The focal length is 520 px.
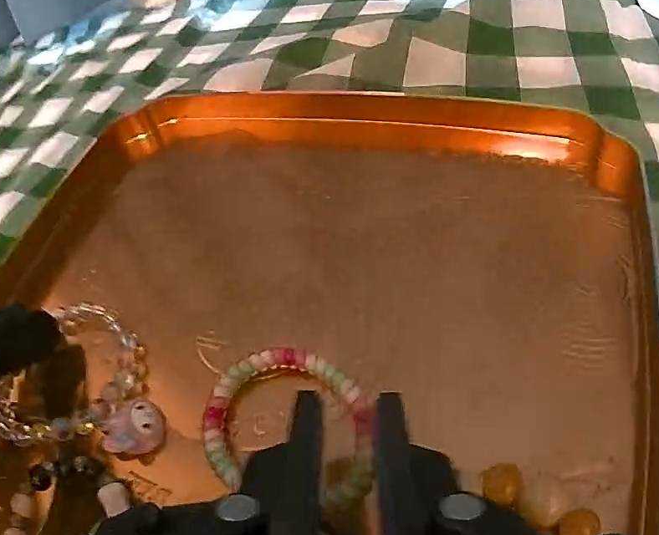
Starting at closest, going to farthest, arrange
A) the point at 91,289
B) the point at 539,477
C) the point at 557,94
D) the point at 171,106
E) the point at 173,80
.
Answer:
the point at 539,477, the point at 91,289, the point at 557,94, the point at 171,106, the point at 173,80

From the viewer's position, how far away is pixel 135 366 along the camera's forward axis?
0.561 feet

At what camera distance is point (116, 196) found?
243 millimetres

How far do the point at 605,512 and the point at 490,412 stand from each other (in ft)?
0.145

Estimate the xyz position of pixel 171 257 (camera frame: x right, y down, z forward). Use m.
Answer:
(-0.065, -0.004, 0.205)

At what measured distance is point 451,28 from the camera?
0.264 m

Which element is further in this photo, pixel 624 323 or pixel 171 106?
pixel 171 106

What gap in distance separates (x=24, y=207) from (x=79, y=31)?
1.049ft

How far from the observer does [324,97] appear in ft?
0.753

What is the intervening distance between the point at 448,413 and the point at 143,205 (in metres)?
0.170

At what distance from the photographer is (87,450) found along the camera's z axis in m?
0.149

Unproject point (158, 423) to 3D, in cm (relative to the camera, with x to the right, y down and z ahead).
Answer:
(-5.5, 4.9, 15.2)

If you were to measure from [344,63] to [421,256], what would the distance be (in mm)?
139

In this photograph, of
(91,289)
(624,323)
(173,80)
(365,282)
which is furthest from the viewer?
(173,80)

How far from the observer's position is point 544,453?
0.408 ft

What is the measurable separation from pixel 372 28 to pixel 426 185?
0.500 ft

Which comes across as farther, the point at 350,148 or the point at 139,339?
the point at 350,148

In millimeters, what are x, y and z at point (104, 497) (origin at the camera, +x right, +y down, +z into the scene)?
(-66, 67, 129)

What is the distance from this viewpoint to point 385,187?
0.676 feet

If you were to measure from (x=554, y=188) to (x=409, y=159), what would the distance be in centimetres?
6.3

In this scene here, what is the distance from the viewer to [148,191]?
23.9 cm

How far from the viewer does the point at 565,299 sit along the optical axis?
0.510 feet

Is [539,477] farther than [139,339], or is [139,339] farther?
[139,339]
